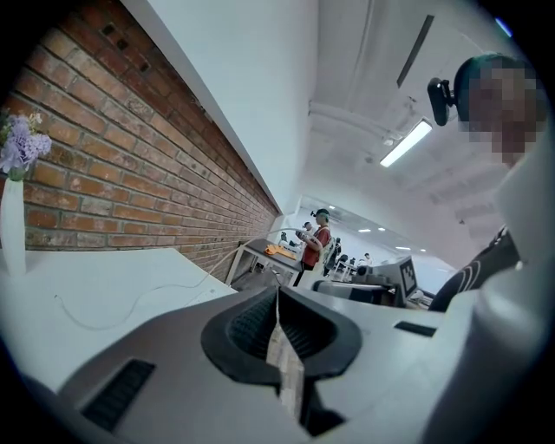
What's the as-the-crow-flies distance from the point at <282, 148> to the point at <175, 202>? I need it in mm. 1134 mm
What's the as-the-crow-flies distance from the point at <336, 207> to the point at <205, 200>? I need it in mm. 3179 mm
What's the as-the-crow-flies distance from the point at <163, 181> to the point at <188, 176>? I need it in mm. 140 mm
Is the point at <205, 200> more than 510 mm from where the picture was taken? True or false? True
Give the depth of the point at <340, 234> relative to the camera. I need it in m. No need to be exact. 4.66 m
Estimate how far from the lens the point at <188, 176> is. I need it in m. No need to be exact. 0.57 m
